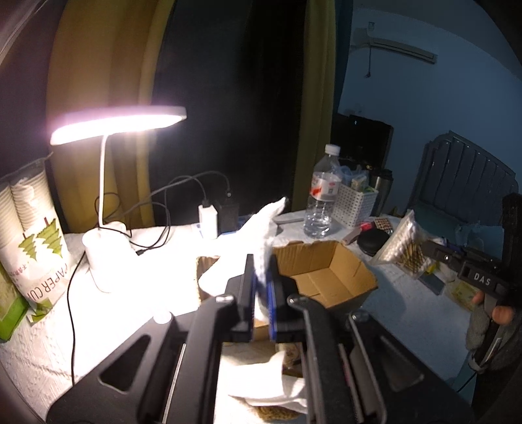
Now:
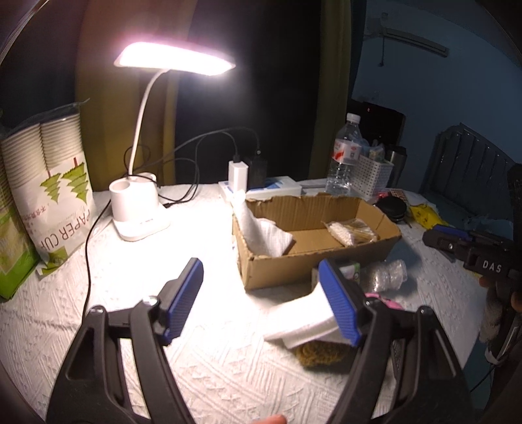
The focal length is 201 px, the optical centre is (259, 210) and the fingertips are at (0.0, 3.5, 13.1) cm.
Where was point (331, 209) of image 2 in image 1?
[304, 256]
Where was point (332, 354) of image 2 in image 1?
[286, 414]
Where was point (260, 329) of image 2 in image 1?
[224, 385]
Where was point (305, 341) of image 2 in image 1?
[263, 405]
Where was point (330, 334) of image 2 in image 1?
[285, 404]
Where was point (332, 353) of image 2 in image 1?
[287, 414]
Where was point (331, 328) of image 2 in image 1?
[287, 400]
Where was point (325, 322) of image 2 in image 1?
[281, 396]
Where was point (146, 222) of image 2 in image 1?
[118, 273]
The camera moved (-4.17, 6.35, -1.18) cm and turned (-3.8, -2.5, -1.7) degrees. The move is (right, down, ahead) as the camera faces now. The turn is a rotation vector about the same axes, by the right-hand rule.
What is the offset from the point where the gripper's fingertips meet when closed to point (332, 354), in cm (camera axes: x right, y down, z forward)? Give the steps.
Match in image 1: (286, 414)
Lens distortion: too large to triangulate
Estimated depth ≈ 14.6 cm
Right of the camera ≈ 7.0 cm
Down from the camera ≈ 13.7 cm
Offset = (right, down, depth) - fingertips = (7.0, 13.7, 14.6) - (0.0, 3.5, 13.1) = (7.0, 10.2, 1.5) cm
Would the fingertips close on that exact spot? no
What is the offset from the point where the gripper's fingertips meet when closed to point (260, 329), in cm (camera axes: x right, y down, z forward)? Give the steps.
Match in image 1: (224, 385)
Lens distortion: too large to triangulate
Estimated depth ≈ 19.4 cm
Right of the camera ≈ 0.1 cm
Down from the camera ≈ 13.1 cm
Offset = (right, down, depth) - fingertips = (0.1, 13.1, 19.4) - (0.0, 3.5, 13.1) = (0.1, 9.6, 6.3) cm
Would the fingertips close on that exact spot? no
